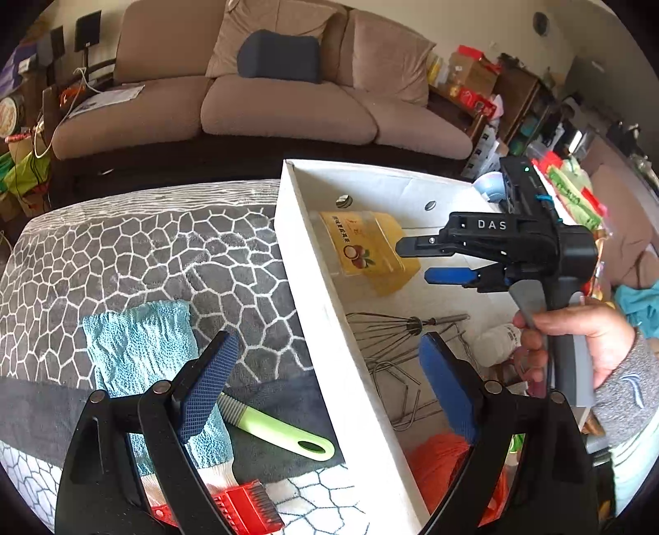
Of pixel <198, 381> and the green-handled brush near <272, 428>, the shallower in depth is pixel <198, 381>.
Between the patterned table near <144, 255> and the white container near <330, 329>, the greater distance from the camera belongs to the patterned table.
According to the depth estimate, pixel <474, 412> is 2.4 in from the camera.
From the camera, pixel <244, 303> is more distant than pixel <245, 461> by 3.7 in.
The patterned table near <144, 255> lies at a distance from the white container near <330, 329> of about 9.6 in.
